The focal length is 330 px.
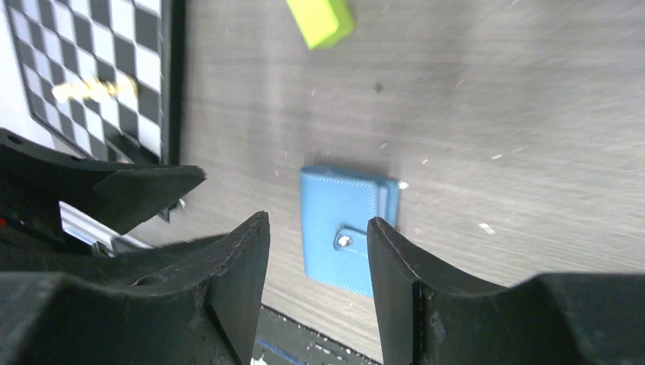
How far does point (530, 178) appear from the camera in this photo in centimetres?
19.8

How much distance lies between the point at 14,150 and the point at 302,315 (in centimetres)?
28.3

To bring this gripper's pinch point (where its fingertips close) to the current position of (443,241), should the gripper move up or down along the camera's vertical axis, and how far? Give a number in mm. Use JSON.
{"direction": "down", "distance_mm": 26}

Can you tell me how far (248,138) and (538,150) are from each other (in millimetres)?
229

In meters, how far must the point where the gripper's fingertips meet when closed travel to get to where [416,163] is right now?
0.111

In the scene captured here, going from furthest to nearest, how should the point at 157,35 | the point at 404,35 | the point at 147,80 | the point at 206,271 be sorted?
the point at 147,80 > the point at 157,35 > the point at 404,35 > the point at 206,271

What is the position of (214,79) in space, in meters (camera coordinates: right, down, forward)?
(-0.101, -0.096, 0.302)

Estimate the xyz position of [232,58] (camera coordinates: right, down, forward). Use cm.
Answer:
(-8.0, -10.9, 28.3)

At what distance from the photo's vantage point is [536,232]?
8.15 inches

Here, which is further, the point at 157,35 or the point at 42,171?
the point at 157,35

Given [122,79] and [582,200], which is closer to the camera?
[582,200]

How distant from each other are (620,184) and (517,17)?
106 mm

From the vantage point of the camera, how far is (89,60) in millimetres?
359

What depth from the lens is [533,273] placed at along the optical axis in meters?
0.217

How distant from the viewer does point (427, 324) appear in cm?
6.4

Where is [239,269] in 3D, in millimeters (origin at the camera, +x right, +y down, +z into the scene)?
(-25, 25, 95)

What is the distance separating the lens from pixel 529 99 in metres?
0.185

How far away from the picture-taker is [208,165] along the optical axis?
1.150 ft

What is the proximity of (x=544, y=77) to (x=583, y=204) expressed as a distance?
0.077m

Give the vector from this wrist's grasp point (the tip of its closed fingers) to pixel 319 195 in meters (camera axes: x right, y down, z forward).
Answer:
(-0.001, -0.007, 0.110)

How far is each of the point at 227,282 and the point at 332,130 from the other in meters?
0.189

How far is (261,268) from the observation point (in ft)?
0.419

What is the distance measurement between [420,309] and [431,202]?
0.588 feet

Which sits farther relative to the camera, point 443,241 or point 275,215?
point 275,215

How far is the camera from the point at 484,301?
0.045 meters

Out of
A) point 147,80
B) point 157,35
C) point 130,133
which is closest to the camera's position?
point 157,35

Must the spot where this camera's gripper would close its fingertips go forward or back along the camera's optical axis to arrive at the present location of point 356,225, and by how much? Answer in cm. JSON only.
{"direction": "forward", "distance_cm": 10.3}
